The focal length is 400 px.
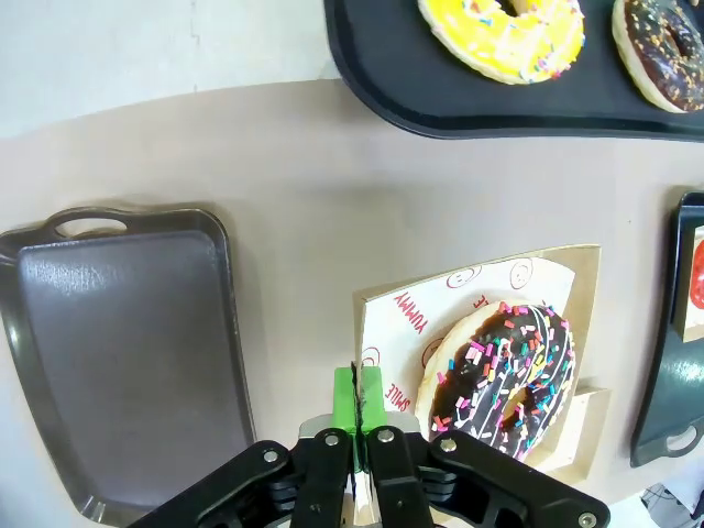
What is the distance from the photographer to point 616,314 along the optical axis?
0.384 m

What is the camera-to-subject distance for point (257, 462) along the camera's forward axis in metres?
0.094

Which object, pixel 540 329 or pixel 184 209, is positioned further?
pixel 184 209

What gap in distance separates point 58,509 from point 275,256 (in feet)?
1.759

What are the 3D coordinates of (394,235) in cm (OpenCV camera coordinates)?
(3.8, -3.0, 35.0)

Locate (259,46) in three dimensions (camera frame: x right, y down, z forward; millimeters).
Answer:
(-82, -198, 310)

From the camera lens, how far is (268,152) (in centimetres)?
32.9

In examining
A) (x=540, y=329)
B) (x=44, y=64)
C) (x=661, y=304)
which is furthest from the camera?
(x=661, y=304)

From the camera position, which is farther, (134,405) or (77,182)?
(134,405)

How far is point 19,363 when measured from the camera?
330mm

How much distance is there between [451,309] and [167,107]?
0.305 m

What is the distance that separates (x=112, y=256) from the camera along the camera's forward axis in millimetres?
334

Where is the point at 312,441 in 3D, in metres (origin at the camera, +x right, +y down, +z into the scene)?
(-0.011, 0.048, 0.105)

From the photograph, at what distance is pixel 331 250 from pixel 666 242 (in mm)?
397

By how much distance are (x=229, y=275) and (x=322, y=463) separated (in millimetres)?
264

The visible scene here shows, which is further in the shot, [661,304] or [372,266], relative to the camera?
[661,304]

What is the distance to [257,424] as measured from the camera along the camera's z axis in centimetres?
38.1

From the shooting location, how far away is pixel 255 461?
0.309 ft

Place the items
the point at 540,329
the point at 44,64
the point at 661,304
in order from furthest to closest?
the point at 661,304 → the point at 44,64 → the point at 540,329

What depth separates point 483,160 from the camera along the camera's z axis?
342mm

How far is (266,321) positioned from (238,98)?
0.203 metres

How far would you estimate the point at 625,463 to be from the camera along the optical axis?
0.441m

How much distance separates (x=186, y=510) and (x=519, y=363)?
14.8 centimetres
